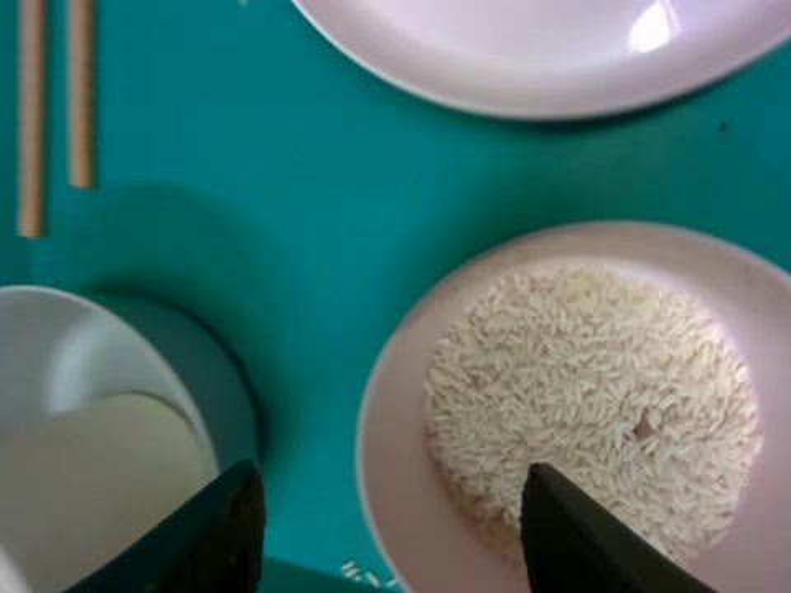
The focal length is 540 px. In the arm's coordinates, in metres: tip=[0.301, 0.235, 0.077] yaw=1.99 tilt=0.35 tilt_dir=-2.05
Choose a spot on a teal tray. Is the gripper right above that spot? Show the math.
Teal tray: at (302, 191)
Spot straight below the gripper: (442, 374)
Error right in the picture: about -0.053 m
Error up in the picture: about 0.055 m
Picture right, in the arm's axes = (cos(yaw), sin(yaw)) = (cos(1.99), sin(1.99)) = (-0.407, 0.913)
Picture up, in the arm's axes = (-sin(yaw), cos(yaw)) = (-0.913, -0.407)
Move = error right * picture right + error up * picture up = -0.053 * (-0.407, 0.913) + 0.055 * (-0.913, -0.407) = (-0.029, -0.071) m
Target = tip + move = (0.301, 0.235) + (-0.029, -0.071) = (0.272, 0.164) m
Distance to move = sqrt((-0.029)^2 + (-0.071)^2) = 0.077 m
Lined up (within 0.02 m)? 0.077 >= 0.02, so no
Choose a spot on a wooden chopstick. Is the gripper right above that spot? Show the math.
Wooden chopstick: at (86, 60)
Spot straight below the gripper: (442, 374)
Error right in the picture: about -0.137 m
Error up in the picture: about 0.104 m
Picture right, in the arm's axes = (cos(yaw), sin(yaw)) = (cos(1.99), sin(1.99)) = (-0.407, 0.913)
Picture up, in the arm's axes = (-sin(yaw), cos(yaw)) = (-0.913, -0.407)
Move = error right * picture right + error up * picture up = -0.137 * (-0.407, 0.913) + 0.104 * (-0.913, -0.407) = (-0.039, -0.167) m
Target = tip + move = (0.301, 0.235) + (-0.039, -0.167) = (0.262, 0.068) m
Distance to move = sqrt((-0.039)^2 + (-0.167)^2) = 0.171 m
Lined up (within 0.02 m)? 0.171 >= 0.02, so no
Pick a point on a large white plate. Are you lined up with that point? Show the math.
Large white plate: at (514, 58)
Spot straight below the gripper: (442, 374)
Error right in the picture: about 0.018 m
Error up in the picture: about 0.094 m
Picture right, in the arm's axes = (cos(yaw), sin(yaw)) = (cos(1.99), sin(1.99)) = (-0.407, 0.913)
Picture up, in the arm's axes = (-sin(yaw), cos(yaw)) = (-0.913, -0.407)
Move = error right * picture right + error up * picture up = 0.018 * (-0.407, 0.913) + 0.094 * (-0.913, -0.407) = (-0.093, -0.022) m
Target = tip + move = (0.301, 0.235) + (-0.093, -0.022) = (0.208, 0.213) m
Distance to move = sqrt((-0.093)^2 + (-0.022)^2) = 0.096 m
Lined up (within 0.02 m)? 0.096 >= 0.02, so no
